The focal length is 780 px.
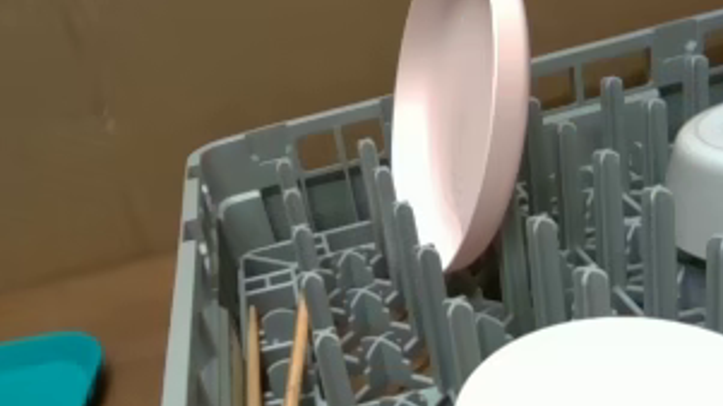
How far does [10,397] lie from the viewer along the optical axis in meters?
0.473

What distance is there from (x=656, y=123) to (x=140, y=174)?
0.375 meters

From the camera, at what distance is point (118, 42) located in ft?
1.872

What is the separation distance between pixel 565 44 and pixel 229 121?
256 mm

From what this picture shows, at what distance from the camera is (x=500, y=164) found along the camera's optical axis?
0.366m

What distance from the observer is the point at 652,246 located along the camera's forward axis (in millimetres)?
384

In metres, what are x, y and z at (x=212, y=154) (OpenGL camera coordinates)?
(-0.104, 0.033, -0.536)

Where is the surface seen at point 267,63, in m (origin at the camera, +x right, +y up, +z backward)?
(-0.072, 0.104, -0.587)

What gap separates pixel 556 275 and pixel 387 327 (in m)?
0.113

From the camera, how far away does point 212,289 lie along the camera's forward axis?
399 mm

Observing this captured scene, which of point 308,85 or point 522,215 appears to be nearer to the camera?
point 522,215

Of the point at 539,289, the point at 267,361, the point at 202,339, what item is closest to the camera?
the point at 202,339

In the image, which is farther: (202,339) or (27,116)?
(27,116)

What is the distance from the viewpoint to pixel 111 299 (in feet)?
1.899

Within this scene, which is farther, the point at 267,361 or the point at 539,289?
the point at 267,361

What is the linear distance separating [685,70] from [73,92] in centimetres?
44.0

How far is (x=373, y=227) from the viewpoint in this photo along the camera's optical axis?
542mm

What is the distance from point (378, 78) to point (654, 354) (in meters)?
0.384

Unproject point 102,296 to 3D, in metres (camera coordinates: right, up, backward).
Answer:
(-0.203, -0.073, -0.587)

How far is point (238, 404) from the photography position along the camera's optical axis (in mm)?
357

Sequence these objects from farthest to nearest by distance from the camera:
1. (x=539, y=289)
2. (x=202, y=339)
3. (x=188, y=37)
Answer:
(x=188, y=37)
(x=539, y=289)
(x=202, y=339)

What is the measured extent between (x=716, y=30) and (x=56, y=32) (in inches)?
18.34

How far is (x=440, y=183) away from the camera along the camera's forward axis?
1.579ft
